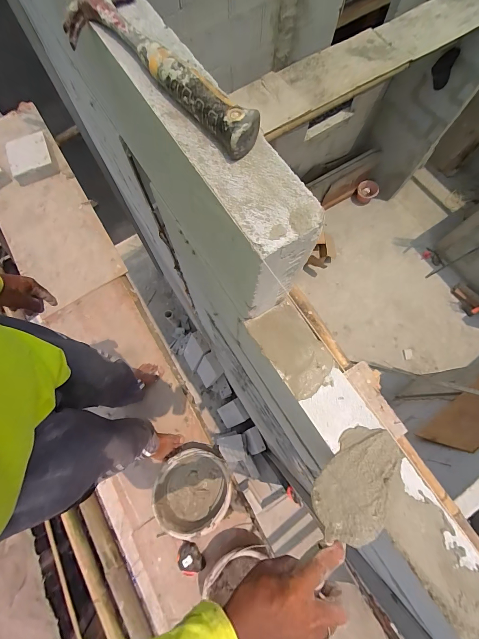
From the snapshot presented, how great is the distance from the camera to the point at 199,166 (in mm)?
271

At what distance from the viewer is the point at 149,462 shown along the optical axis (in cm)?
115.2

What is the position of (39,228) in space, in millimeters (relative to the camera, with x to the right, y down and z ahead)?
(-1023, -468, 1497)

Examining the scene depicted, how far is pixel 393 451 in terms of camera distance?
1.236ft

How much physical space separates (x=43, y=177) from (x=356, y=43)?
6.759ft

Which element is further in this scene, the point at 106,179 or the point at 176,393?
the point at 106,179

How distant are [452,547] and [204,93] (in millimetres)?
557

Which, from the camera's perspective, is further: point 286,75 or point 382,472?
point 286,75

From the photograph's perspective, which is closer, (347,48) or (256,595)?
(256,595)

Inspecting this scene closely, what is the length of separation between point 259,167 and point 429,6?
249.4 cm

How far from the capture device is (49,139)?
167.6 cm

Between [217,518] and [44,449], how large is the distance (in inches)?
25.61

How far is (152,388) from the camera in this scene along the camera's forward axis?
1245 mm

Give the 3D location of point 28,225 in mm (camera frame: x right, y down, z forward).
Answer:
(-1077, -479, 1493)

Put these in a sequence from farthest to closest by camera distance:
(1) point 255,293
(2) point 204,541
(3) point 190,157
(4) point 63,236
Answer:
(4) point 63,236, (2) point 204,541, (1) point 255,293, (3) point 190,157

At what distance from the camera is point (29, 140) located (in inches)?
64.37

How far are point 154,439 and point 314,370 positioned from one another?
88.9 centimetres

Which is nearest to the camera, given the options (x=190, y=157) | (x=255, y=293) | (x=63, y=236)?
(x=190, y=157)

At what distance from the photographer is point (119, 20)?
1.026ft

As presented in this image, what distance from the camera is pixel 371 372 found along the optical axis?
1413mm

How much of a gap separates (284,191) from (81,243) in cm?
146.4

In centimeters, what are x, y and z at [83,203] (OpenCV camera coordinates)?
(-81.9, -61.3, 154.1)

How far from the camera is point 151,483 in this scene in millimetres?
1127
